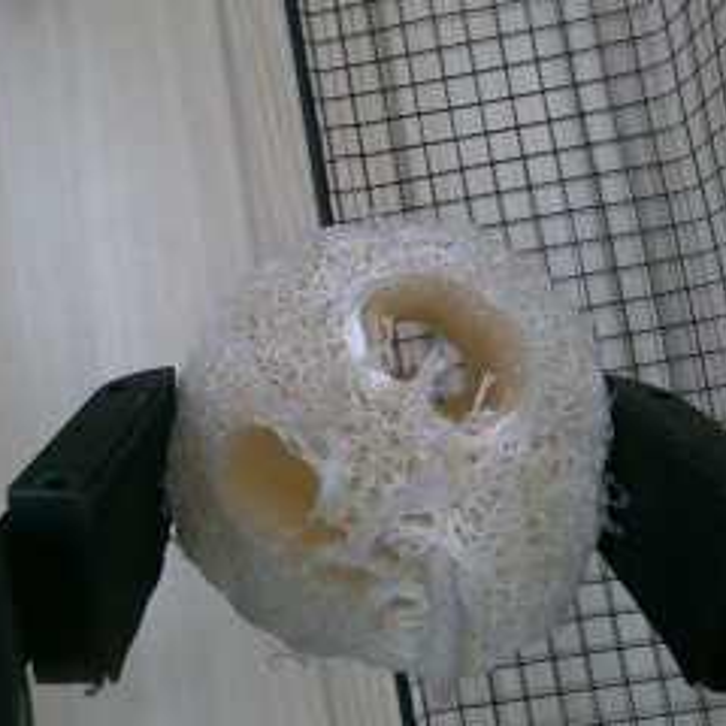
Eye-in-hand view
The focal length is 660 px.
> Can the hand, opened 10 cm, get around the pale loofah sponge at pixel (388, 512)? (Y/N)
Y
